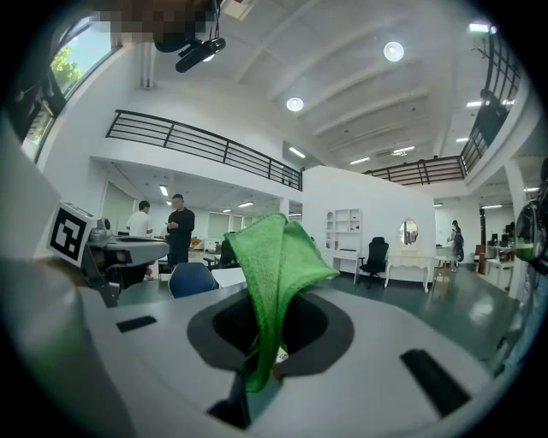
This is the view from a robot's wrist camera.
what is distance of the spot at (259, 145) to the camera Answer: about 3.91 metres
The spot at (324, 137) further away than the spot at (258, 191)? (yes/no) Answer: yes
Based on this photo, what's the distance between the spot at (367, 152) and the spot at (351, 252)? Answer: about 5.98 metres
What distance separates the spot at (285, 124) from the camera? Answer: about 4.44 metres
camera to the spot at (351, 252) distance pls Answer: about 2.79 metres
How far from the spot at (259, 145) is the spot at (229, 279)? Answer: about 4.09 metres
